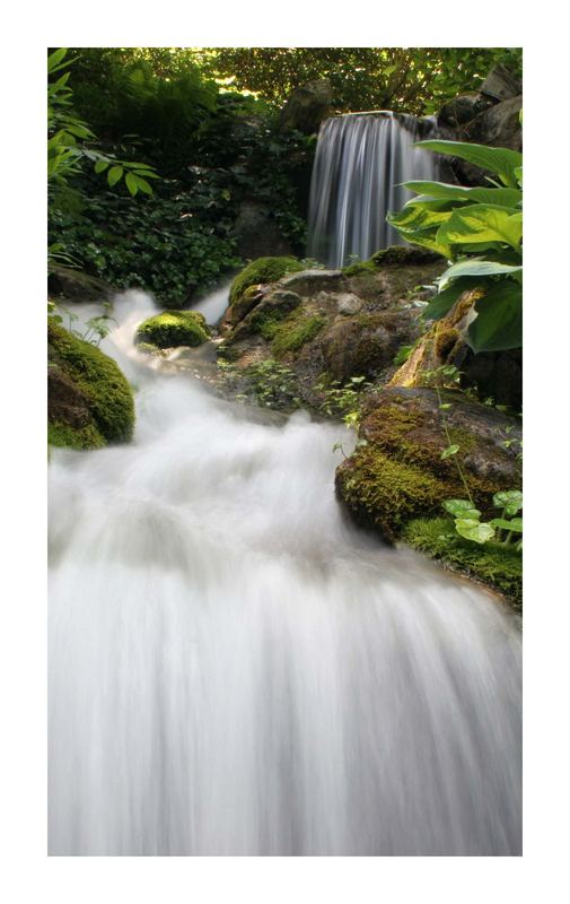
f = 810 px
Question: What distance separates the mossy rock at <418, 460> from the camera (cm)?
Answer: 247.0 centimetres.

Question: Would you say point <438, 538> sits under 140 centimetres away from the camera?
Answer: No.

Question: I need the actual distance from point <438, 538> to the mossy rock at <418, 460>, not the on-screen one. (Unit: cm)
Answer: 28.2 centimetres.

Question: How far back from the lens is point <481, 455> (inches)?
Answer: 96.2 inches.

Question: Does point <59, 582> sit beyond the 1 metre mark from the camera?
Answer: Yes.

